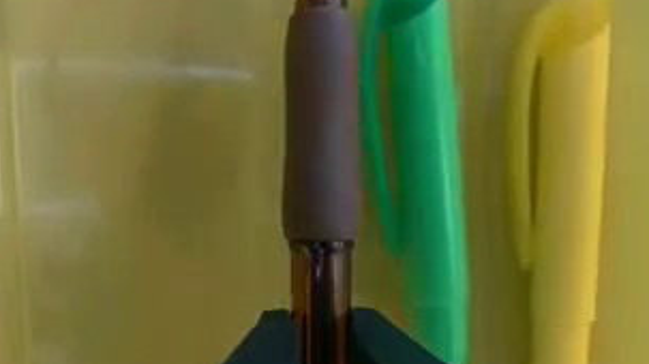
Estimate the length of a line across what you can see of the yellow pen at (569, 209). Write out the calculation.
True span ≈ 1.7 cm
Endpoints: (510, 207), (602, 211)
Apparent span = √((602 - 510)² + (211 - 207)²) = 92 px
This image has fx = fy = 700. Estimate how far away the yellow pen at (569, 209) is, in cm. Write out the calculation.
Distance = focal length × true span / apparent span = 700 × 1.7 / 92 = 12.9 cm
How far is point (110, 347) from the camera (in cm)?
13.5
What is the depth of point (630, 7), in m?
0.13
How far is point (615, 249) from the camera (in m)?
0.13
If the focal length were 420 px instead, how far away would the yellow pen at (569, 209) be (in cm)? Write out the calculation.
Distance = focal length × true span / apparent span = 420 × 1.7 / 92 = 7.8 cm
